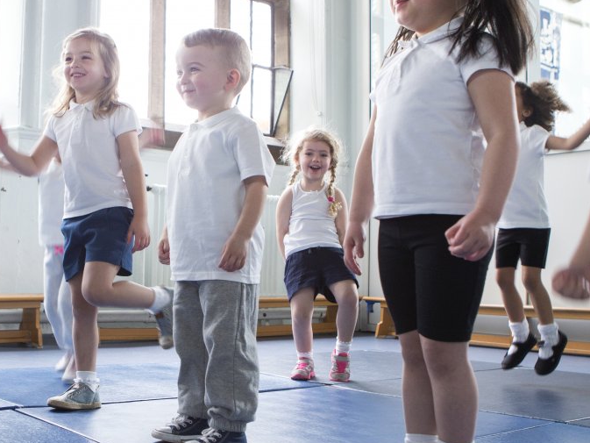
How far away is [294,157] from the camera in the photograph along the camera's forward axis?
3.66 meters

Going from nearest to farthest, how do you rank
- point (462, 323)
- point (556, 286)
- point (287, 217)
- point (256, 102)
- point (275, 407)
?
point (556, 286) < point (462, 323) < point (275, 407) < point (287, 217) < point (256, 102)

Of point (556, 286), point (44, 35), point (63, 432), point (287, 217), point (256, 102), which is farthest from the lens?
point (256, 102)

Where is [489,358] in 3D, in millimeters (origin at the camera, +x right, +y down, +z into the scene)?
(1019, 727, 4322)

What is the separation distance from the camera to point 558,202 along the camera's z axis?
17.0 feet

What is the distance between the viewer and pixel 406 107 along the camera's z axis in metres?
1.49

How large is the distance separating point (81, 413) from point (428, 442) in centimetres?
104

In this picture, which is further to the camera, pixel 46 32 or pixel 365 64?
pixel 365 64

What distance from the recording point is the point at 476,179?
1.48m

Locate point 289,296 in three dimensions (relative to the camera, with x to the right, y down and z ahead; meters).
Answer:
(-0.03, 0.33, 3.43)

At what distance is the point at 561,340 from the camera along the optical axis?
3.36m

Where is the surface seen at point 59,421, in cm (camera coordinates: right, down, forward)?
(-62, 53, 197)

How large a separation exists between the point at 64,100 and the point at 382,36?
14.1 ft

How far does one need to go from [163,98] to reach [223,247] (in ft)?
13.4

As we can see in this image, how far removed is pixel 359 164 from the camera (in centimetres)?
174

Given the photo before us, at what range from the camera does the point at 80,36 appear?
2.26 meters

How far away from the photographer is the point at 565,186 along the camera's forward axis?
5.15 metres

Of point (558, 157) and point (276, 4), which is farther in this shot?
point (276, 4)

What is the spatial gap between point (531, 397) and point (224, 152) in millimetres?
1577

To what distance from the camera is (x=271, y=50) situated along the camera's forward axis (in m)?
6.57

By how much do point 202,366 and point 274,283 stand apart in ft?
12.8

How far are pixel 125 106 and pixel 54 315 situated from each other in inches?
44.0

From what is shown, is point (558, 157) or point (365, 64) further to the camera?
point (365, 64)
